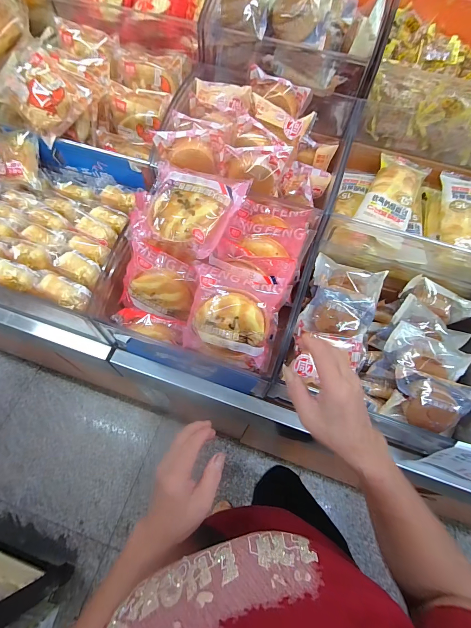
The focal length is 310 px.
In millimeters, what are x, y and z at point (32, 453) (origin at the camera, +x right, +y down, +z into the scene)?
(-795, 548, 1198)

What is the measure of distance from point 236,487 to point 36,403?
898mm

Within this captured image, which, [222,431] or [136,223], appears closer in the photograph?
[136,223]

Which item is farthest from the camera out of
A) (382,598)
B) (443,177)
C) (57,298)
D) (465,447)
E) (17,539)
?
(17,539)

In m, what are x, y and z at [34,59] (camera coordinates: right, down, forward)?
(-0.328, -0.417, 0.500)

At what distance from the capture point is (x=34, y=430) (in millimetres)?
1239

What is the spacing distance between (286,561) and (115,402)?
1.176 metres

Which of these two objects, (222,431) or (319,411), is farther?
(222,431)

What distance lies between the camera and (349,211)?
57.6 centimetres

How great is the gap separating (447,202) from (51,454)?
1.472m

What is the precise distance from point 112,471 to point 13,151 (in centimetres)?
110.2

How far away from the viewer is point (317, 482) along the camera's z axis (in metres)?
1.177

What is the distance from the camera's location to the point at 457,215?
1.735ft

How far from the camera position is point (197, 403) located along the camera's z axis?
1.293 m

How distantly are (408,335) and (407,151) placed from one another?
37.5 cm

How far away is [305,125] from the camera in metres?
0.519

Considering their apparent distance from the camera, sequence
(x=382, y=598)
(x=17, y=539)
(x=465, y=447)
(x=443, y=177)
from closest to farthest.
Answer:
(x=382, y=598), (x=465, y=447), (x=443, y=177), (x=17, y=539)

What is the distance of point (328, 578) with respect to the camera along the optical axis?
24.7 centimetres

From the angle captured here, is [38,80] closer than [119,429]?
Yes

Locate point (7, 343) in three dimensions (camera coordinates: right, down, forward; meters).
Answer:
(-0.996, 0.129, 1.338)

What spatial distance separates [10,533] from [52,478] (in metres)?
0.202

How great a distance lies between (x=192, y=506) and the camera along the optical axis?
326 millimetres

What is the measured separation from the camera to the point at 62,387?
1.317 meters
